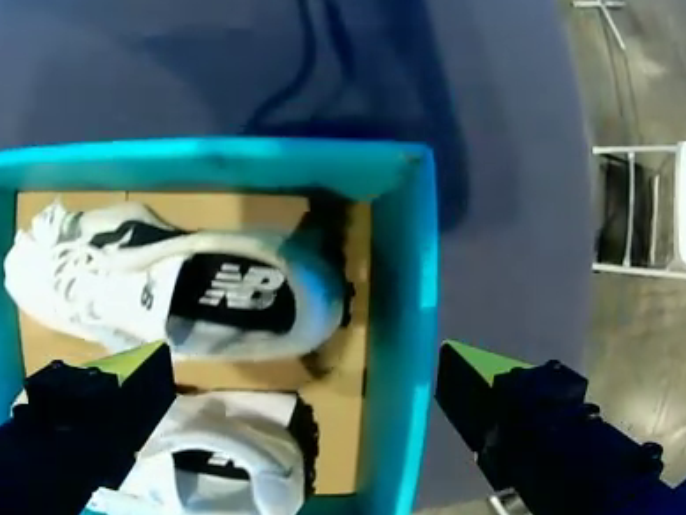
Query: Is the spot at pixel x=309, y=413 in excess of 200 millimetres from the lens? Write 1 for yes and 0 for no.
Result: 1
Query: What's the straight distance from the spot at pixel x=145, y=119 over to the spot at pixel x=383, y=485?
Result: 352 millimetres
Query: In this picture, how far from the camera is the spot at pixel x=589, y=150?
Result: 325 millimetres
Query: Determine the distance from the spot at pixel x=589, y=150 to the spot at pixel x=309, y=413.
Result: 379 millimetres
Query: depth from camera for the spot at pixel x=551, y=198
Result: 320 millimetres
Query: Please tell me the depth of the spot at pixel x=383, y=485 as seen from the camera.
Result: 217 millimetres
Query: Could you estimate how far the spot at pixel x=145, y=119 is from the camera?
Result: 285 millimetres
